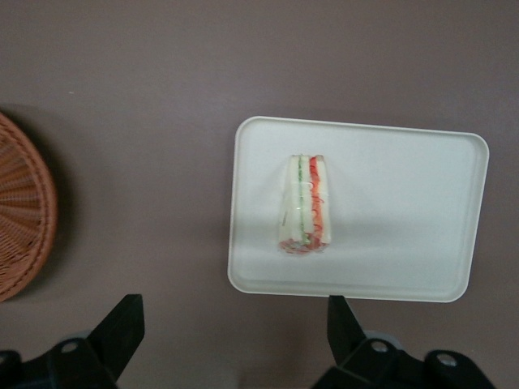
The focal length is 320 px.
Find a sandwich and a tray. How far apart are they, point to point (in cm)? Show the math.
Sandwich: pixel (303, 204), depth ≈ 40.4 cm
Tray: pixel (405, 211), depth ≈ 48.4 cm
Gap in the image plane ≈ 16.8 cm
Depth gap = 48.4 - 40.4 = 8.0 cm
Distance = √(gap in the image plane² + depth gap²) = √(16.8² + 8.0²) = 18.6 cm
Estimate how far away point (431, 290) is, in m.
0.502
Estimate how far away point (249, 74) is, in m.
0.451
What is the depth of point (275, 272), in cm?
48.9
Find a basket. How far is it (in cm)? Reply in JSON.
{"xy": [19, 211], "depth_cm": 45.2}
